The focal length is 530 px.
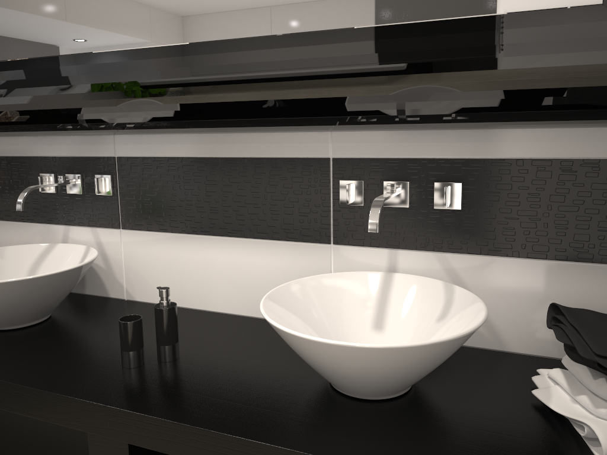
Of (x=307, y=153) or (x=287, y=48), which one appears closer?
(x=287, y=48)

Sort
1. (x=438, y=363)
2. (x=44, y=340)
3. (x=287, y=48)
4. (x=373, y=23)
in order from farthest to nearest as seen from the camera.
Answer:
(x=44, y=340)
(x=287, y=48)
(x=373, y=23)
(x=438, y=363)

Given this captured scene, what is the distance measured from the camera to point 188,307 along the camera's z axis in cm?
194

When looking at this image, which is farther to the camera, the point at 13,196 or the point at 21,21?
the point at 13,196

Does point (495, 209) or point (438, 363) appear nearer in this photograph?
point (438, 363)

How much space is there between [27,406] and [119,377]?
238 mm

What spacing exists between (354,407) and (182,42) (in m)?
1.07

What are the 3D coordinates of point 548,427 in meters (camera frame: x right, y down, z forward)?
(0.53, 0.47, 1.13)

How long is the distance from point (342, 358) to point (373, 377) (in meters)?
0.10

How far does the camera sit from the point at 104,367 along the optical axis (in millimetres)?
1465

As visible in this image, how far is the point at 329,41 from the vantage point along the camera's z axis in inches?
52.3

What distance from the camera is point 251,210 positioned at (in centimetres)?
178

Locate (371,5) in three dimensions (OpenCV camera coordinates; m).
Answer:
(0.16, -0.49, 1.27)

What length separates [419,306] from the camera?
1478mm

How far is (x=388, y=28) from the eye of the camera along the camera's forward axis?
49.9 inches

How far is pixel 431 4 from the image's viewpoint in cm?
122

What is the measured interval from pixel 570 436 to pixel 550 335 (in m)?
0.41

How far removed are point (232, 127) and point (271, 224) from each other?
1.16 feet

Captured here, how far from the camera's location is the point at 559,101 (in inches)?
47.5

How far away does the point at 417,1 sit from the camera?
1.23 metres

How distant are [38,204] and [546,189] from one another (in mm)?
1902

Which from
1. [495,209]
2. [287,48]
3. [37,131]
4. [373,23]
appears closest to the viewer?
[373,23]

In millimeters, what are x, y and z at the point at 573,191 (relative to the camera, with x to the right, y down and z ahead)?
(716, -51, 1393)
